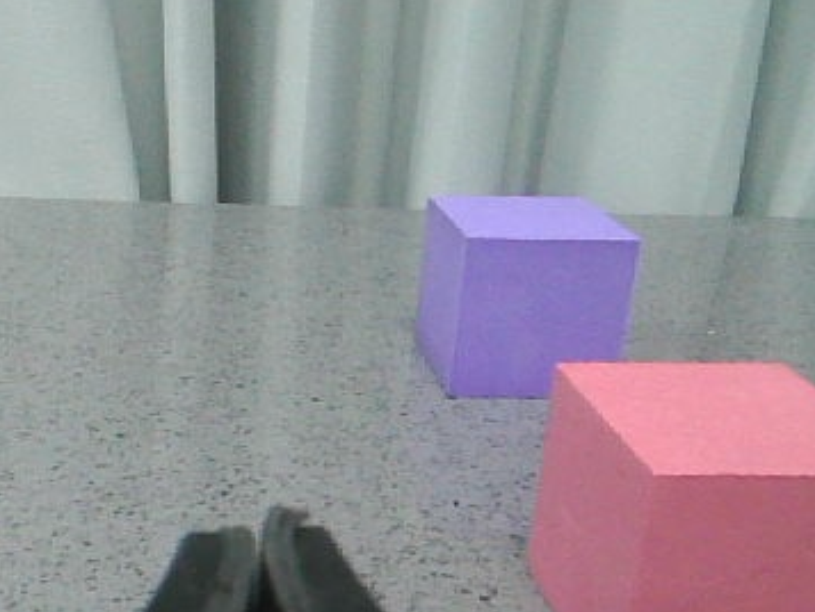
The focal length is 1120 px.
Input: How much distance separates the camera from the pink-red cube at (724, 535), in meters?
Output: 0.231 m
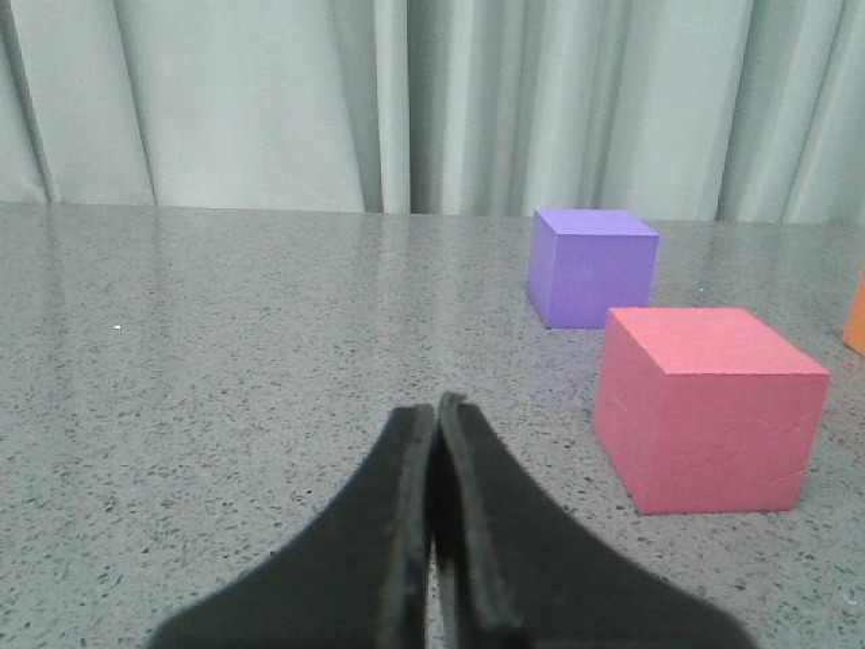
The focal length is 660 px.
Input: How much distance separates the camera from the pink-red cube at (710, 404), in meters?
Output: 0.232 m
